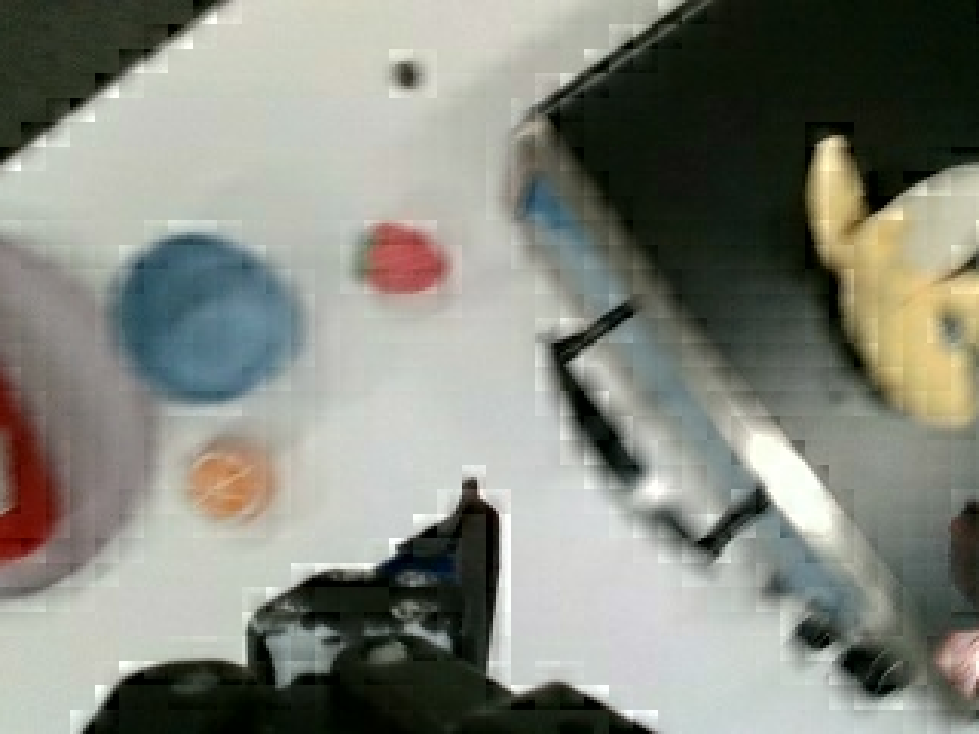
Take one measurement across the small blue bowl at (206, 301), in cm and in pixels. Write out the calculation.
True span ≈ 10.5 cm
Opposite edges: (140, 256), (264, 380)
Apparent span = √((264 - 140)² + (380 - 256)²) = 175 px
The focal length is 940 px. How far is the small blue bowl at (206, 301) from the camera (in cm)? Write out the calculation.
Distance = focal length × true span / apparent span = 940 × 10.5 / 175 = 56.4 cm
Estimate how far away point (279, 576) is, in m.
0.589
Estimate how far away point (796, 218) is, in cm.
46.7
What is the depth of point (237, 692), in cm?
9.4
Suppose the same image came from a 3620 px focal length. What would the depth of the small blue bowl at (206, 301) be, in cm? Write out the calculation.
Distance = focal length × true span / apparent span = 3620 × 10.5 / 175 = 217.2 cm
